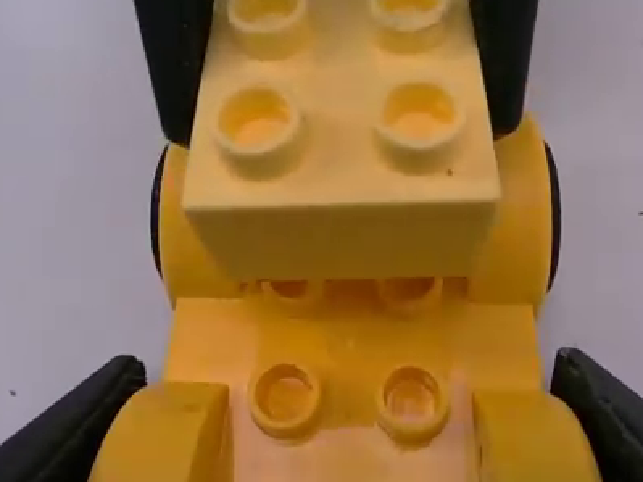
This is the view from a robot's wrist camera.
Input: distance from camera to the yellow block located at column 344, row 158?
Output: 6.6 centimetres
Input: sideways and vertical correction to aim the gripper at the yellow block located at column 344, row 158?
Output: left 0.0 centimetres, up 4.4 centimetres
